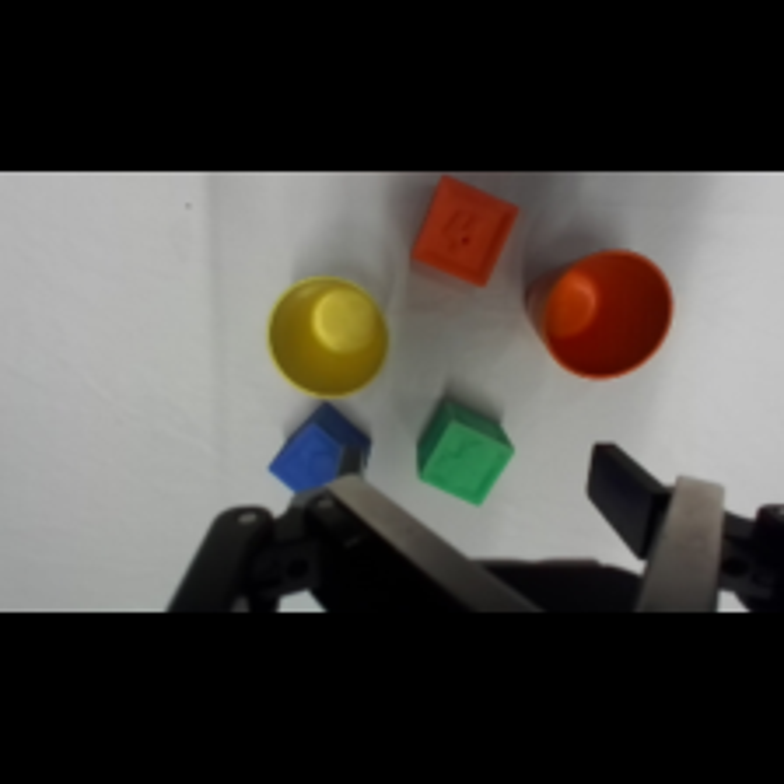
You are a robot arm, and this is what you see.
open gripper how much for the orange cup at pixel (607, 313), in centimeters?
9.9 cm

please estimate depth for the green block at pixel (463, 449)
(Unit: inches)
12.6 in

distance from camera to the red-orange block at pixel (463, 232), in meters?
0.278 m

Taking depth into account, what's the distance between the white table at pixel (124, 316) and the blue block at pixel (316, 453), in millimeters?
198 mm

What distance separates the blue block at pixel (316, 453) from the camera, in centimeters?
32.7 cm

